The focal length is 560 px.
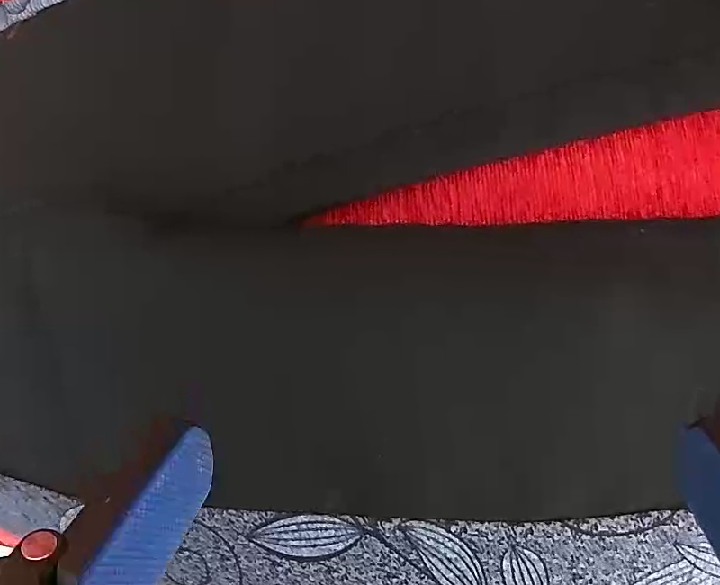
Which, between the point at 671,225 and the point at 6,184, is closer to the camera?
the point at 671,225

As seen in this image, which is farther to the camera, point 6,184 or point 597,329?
point 6,184

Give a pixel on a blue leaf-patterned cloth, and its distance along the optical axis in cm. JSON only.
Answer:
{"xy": [456, 563], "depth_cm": 19.8}

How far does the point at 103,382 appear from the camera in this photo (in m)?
0.220

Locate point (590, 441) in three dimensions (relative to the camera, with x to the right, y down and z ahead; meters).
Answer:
(0.081, 0.054, 0.180)

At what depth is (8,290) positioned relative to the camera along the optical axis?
9.66 inches

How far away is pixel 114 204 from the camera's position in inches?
9.34

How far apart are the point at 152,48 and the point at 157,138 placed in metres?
0.055

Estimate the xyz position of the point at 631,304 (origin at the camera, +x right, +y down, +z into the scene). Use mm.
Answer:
(93, 5, 175)

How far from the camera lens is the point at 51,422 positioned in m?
0.230

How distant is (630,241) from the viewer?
17.8 cm

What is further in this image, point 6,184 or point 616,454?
point 6,184

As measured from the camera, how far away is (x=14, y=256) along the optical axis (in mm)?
248

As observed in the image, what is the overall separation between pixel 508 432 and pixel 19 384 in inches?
9.05

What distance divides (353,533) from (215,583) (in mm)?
80

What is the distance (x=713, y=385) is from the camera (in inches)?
6.55

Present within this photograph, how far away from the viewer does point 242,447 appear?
20.9cm

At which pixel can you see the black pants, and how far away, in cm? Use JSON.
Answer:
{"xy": [456, 239], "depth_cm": 19.3}

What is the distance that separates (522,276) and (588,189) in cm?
4.6
